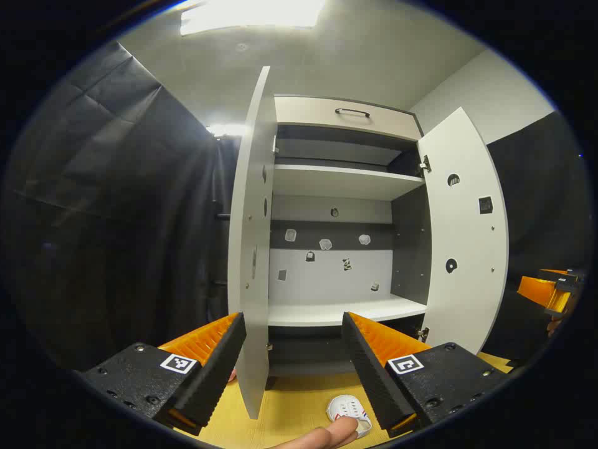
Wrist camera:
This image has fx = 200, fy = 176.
From where this photo was taken, how far away is the spot at x=161, y=324? 64.3 centimeters
how far between the spot at x=261, y=115 and the spot at x=316, y=252 56.0 centimeters
The spot at x=337, y=254 and the spot at x=340, y=199: distance? 23.6 centimeters
